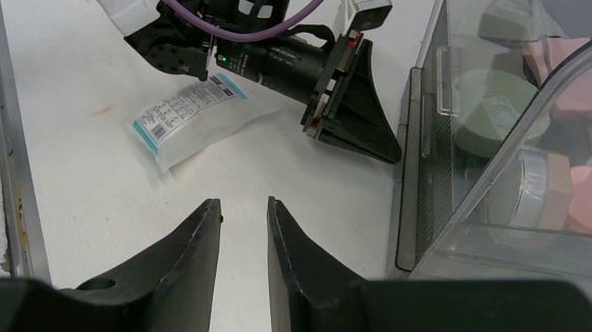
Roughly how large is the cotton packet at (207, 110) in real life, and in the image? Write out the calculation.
Real size ≈ 12.7 cm
Endpoints: (145, 145), (243, 91)
Size in the image = √((243 - 145)² + (145 - 91)²) = 112 px
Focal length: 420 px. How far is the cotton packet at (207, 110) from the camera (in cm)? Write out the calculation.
Distance from the camera = focal length · real size / size in the image = 420 · 12.7 / 112 = 47.6 cm
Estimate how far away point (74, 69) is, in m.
0.588
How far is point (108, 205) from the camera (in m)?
0.460
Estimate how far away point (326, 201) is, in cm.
44.4
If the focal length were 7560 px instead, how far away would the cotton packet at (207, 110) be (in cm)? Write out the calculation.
Distance from the camera = focal length · real size / size in the image = 7560 · 12.7 / 112 = 857.2 cm
